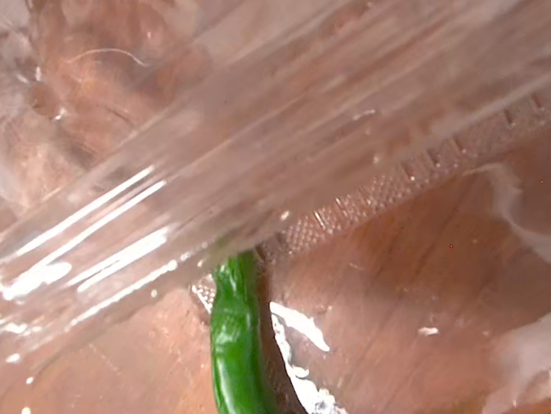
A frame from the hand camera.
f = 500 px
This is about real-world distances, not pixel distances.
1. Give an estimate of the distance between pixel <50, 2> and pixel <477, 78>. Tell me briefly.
approx 9.8 cm
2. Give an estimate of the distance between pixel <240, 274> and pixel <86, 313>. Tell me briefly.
approx 4.8 cm
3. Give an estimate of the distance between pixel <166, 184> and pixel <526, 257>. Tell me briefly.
approx 8.6 cm
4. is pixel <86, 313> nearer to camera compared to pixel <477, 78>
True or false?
false
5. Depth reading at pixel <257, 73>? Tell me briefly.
I'd say 11.2 cm.
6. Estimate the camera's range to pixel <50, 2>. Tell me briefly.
11.6 cm or so.
